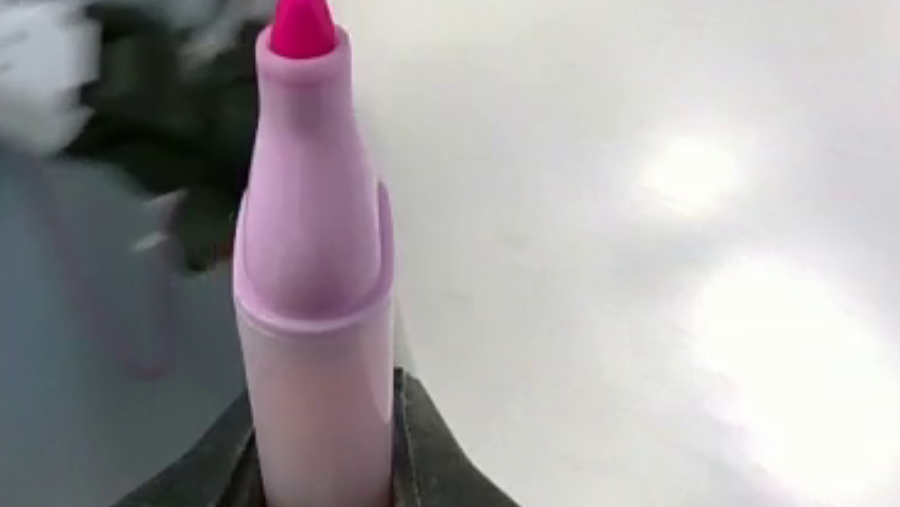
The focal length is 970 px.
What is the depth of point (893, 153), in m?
0.370
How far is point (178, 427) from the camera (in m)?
0.626
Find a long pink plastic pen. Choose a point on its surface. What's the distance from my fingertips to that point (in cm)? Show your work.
Where the fingertips would meet: pixel (338, 396), depth ≈ 14.9 cm
Long pink plastic pen: pixel (313, 244), depth ≈ 8.1 cm
Forward = object depth − fingertip depth = 8.1 − 14.9 = -6.8 cm
Right of the fingertips ≈ 0.0 cm
Down from the fingertips ≈ -2.1 cm
Straight-line distance = √(forward² + right² + down²) = √((-6.8)² + 0.0² + (-2.1)²) = 7.1 cm
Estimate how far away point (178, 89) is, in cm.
50.9
